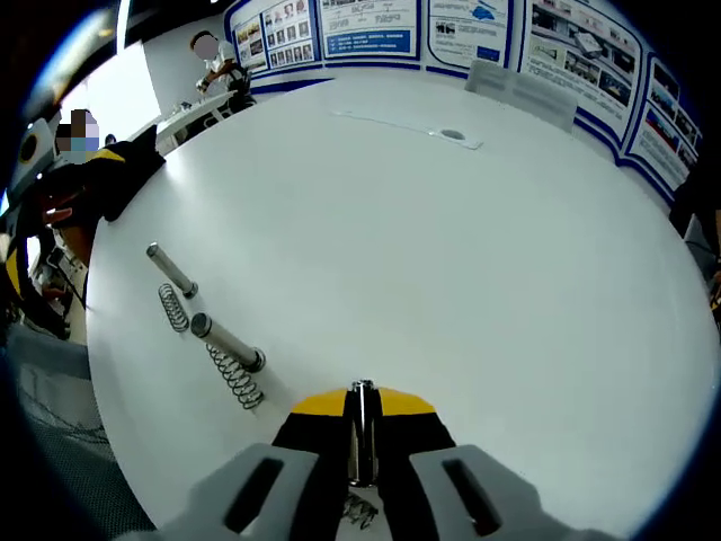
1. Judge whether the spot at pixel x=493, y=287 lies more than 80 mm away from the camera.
yes
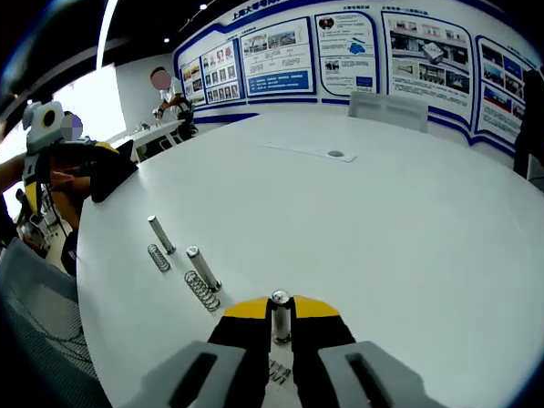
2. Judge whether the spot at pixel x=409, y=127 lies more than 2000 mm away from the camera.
no
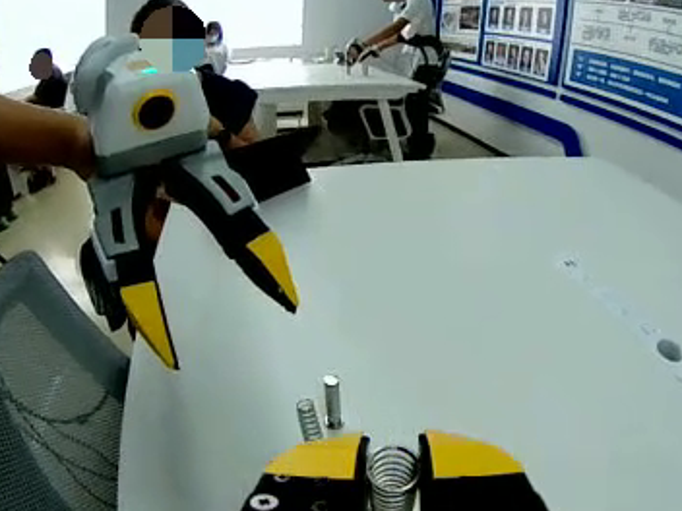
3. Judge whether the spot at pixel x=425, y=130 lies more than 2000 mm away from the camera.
yes
